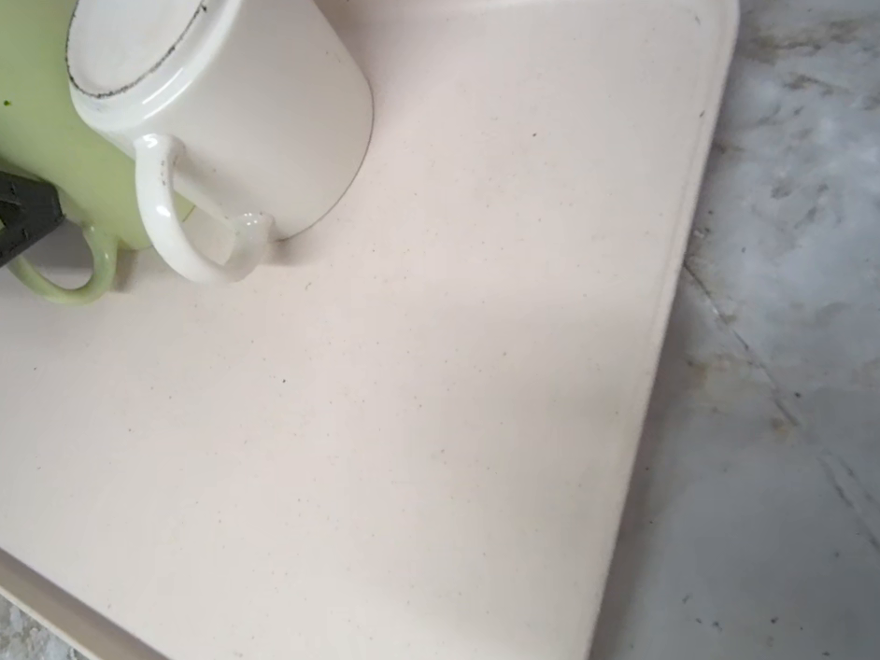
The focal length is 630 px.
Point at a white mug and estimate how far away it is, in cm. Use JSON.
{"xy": [219, 80], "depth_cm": 18.7}
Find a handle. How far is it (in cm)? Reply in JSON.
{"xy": [156, 147], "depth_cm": 19.6}
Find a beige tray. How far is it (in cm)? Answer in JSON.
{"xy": [287, 481], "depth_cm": 22.7}
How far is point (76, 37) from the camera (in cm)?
21.2
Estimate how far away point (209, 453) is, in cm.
24.8
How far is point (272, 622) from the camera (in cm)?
21.6
